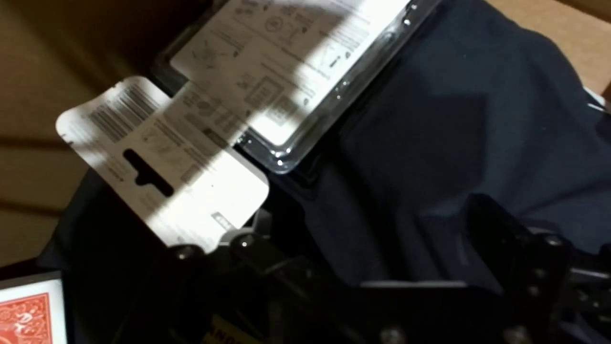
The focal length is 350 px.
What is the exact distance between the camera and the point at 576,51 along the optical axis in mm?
195

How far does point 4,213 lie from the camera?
181mm

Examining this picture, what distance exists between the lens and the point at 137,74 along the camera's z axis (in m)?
0.206

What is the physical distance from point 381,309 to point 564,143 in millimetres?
148

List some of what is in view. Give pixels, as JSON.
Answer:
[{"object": "white-backed packet", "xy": [286, 72]}]

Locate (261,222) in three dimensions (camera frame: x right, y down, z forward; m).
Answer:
(-0.017, 0.019, 0.130)

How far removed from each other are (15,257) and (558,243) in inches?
10.45

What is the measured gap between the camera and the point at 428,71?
18.7cm

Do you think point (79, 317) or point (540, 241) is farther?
point (79, 317)

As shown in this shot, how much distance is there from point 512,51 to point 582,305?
0.124 meters

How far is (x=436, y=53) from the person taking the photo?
188 mm

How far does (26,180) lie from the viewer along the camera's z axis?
0.182 m

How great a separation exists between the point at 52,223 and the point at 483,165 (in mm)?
244

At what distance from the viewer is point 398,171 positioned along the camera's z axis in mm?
174

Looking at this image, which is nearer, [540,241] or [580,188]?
[540,241]

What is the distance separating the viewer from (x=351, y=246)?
0.173 metres

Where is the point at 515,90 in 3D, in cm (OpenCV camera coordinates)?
(10.4, -4.1, 17.5)
